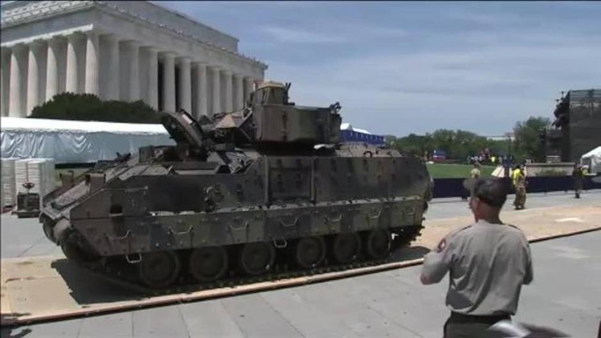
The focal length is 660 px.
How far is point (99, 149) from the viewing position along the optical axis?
29.9 m

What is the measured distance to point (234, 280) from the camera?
31.6 feet

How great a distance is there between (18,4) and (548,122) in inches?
2190

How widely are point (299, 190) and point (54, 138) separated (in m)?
20.0

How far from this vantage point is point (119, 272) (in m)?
8.96

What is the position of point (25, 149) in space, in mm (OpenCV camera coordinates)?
(-10801, -780, 25906)

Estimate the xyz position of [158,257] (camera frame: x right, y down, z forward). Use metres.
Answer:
(-1.96, 1.22, 9.08)

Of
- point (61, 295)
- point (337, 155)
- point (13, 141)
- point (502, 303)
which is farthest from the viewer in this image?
point (13, 141)

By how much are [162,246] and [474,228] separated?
5.93 metres

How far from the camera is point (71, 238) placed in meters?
8.32

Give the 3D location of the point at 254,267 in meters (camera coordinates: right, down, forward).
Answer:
(-0.69, 1.49, 9.99)

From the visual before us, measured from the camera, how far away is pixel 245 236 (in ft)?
31.5

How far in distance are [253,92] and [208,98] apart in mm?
65899

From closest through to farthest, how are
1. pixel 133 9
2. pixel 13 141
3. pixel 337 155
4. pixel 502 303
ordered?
pixel 502 303
pixel 337 155
pixel 13 141
pixel 133 9

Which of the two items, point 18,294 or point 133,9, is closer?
point 18,294

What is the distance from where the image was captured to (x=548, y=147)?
351 inches

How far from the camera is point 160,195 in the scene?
9109 millimetres

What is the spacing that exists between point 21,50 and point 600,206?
61148 millimetres

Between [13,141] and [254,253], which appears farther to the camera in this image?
[13,141]

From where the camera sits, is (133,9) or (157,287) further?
(133,9)

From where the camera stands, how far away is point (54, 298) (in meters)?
8.47

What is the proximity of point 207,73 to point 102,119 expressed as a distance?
29.9m

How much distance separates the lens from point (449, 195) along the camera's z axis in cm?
2577
